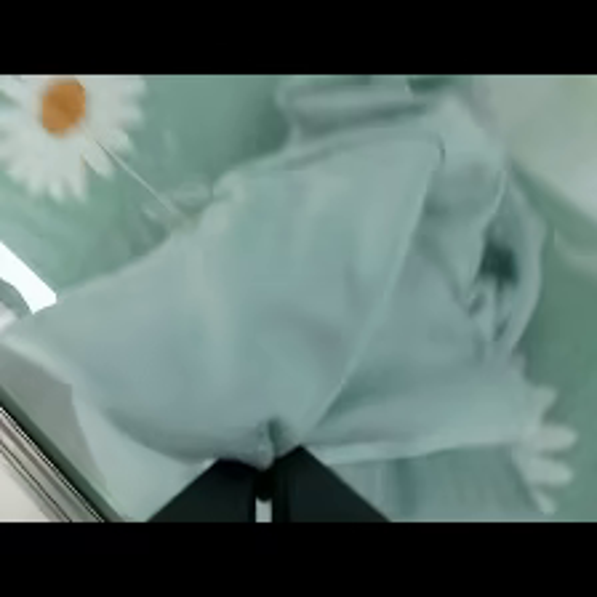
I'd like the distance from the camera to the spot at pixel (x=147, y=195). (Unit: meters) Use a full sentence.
From where the picture was taken, the spot at pixel (x=147, y=195) is about 0.39 meters away.
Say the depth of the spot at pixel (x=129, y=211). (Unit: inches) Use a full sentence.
Relative to the camera, the spot at pixel (x=129, y=211) sits at a depth of 15 inches.
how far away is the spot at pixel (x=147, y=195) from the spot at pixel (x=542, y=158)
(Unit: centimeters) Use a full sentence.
The distance separating the spot at pixel (x=542, y=158) and the spot at pixel (x=147, y=195) is roughly 23 centimeters.
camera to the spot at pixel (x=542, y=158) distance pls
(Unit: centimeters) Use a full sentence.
The range from the camera to the spot at pixel (x=542, y=158) is 29 centimeters.
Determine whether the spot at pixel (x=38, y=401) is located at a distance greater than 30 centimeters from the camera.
Yes
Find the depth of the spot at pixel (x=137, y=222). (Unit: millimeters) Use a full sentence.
The spot at pixel (x=137, y=222) lies at roughly 391 millimeters from the camera.
